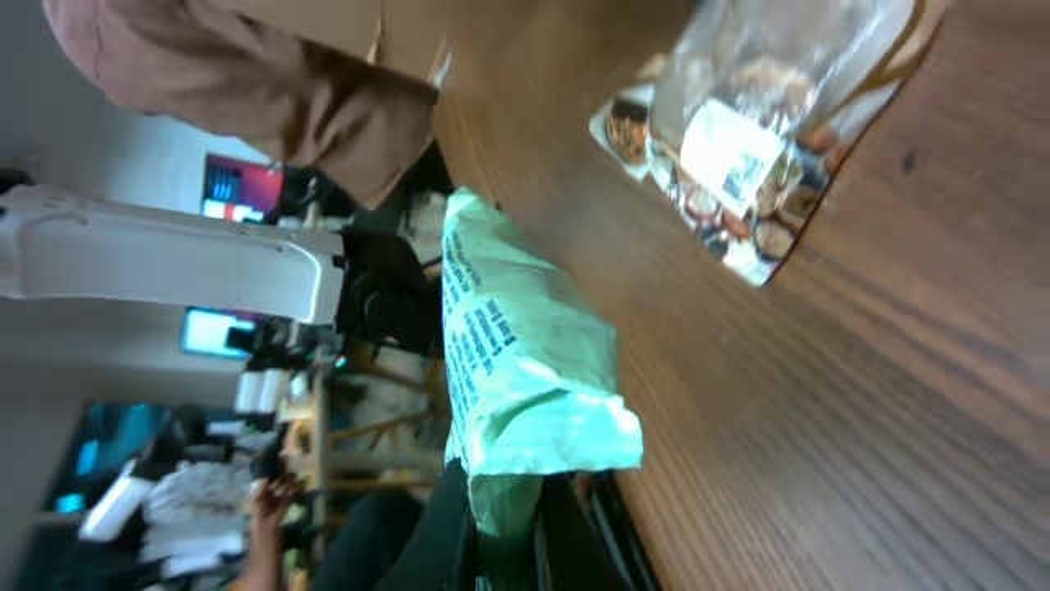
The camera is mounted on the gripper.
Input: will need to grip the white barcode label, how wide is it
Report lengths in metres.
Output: 0.038
